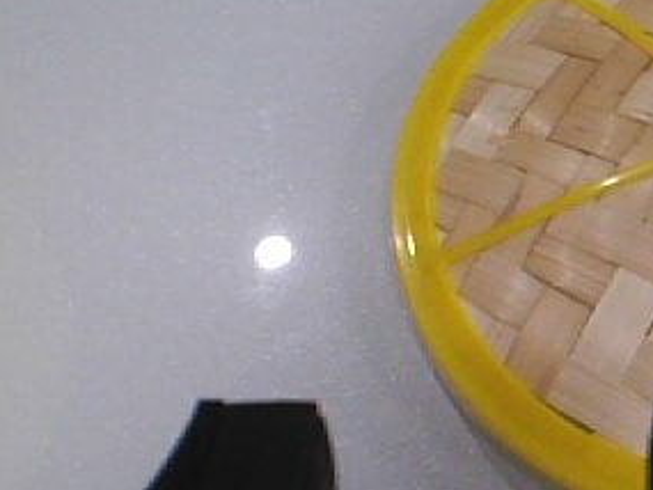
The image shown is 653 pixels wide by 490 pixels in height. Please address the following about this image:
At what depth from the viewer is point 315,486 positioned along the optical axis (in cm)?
9.7

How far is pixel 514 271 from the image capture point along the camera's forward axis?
1.058 feet

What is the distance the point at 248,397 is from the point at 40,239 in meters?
0.097

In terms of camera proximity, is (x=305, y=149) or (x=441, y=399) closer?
(x=441, y=399)

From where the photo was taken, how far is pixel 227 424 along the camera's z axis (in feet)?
0.338

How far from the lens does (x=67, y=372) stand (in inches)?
14.52

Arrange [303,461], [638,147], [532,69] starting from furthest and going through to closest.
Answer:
[532,69] → [638,147] → [303,461]

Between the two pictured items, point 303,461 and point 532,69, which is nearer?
point 303,461

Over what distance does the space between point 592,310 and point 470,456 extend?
57mm

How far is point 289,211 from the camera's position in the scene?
0.383m

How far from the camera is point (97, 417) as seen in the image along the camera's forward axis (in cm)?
35.9

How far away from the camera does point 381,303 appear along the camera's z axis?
36.0 centimetres

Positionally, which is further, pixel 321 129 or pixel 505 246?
pixel 321 129

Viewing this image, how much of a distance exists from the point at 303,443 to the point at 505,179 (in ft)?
0.819

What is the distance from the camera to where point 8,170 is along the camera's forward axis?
1.360ft

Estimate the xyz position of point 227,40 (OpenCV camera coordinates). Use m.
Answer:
(-0.037, -0.077, 0.426)

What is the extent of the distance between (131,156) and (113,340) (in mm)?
71

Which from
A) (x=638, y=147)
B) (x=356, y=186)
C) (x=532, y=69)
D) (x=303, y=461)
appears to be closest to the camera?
(x=303, y=461)

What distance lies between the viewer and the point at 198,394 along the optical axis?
1.168ft

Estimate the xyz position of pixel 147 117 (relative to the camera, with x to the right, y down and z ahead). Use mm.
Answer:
(-64, -46, 415)

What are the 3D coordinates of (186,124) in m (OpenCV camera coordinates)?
(-0.049, -0.043, 0.410)

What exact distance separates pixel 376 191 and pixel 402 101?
3.8cm

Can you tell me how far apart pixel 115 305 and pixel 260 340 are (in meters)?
0.050
